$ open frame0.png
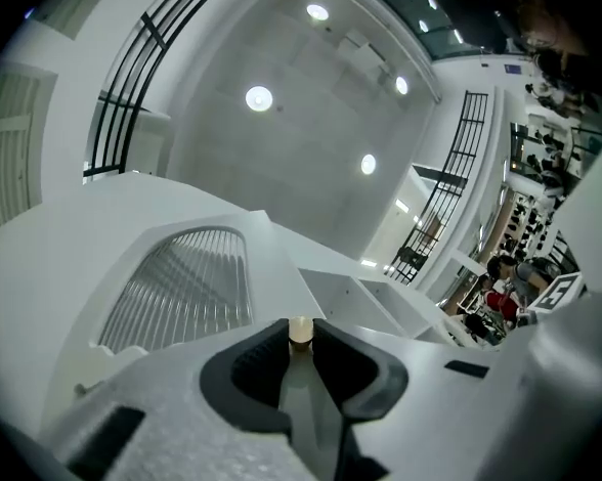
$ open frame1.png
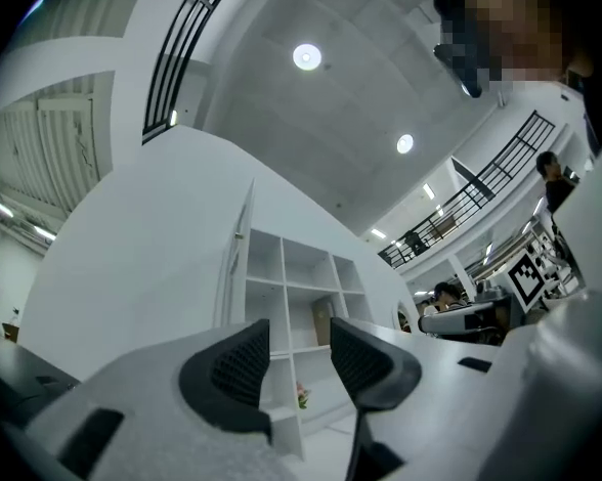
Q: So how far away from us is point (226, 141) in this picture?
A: Roughly 6.3 feet
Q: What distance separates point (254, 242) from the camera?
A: Roughly 3.1 feet
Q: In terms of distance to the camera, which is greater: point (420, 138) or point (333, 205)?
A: Point (333, 205)
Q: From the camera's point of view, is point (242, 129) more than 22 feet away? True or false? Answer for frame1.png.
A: False
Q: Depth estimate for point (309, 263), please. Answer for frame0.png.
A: Roughly 3.8 feet
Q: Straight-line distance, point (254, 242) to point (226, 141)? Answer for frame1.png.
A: Roughly 6.3 feet
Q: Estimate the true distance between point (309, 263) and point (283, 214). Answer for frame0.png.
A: Roughly 12.6 feet
